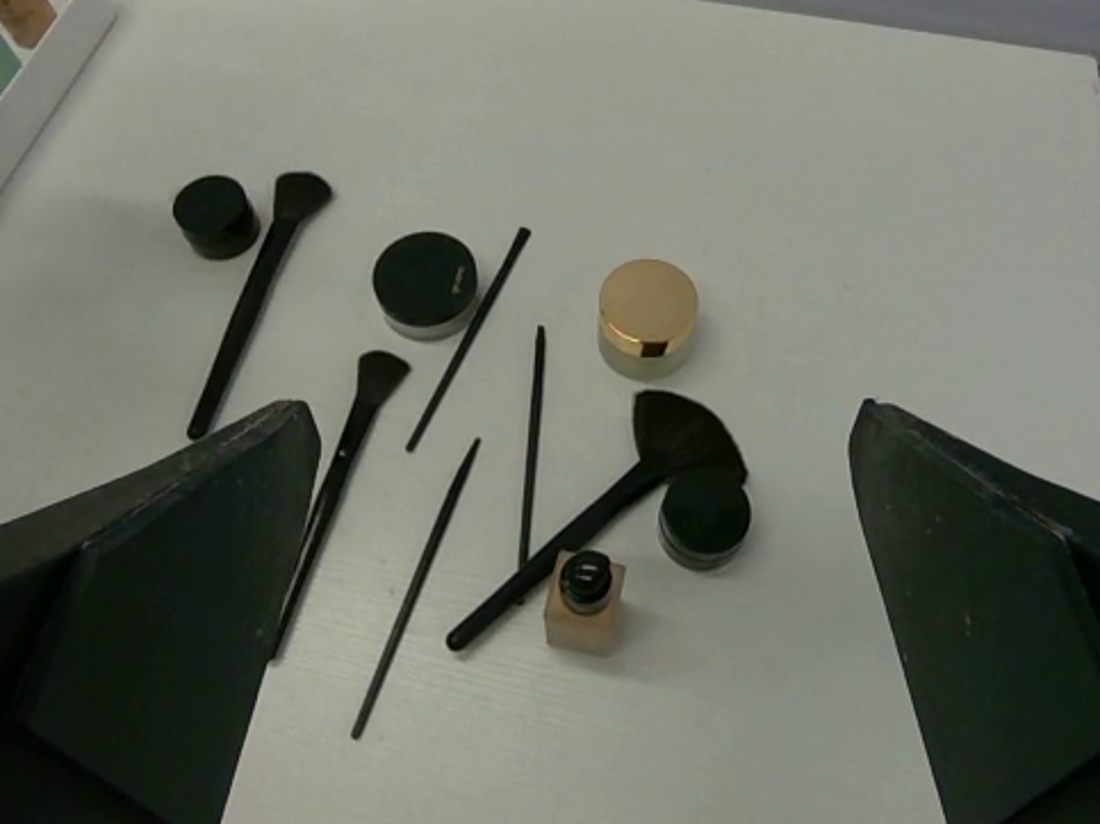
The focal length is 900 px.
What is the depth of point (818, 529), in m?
0.477
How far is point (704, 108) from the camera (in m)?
0.630
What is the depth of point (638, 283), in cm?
50.3
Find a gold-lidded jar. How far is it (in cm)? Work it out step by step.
Pixel: (647, 297)
Endpoints: (649, 260), (649, 378)
Apparent size = 378 - 260 = 118 px
True size ≈ 6.7 cm
Depth = focal length * true size / apparent size = 900 * 6.7 / 118 = 51.1 cm
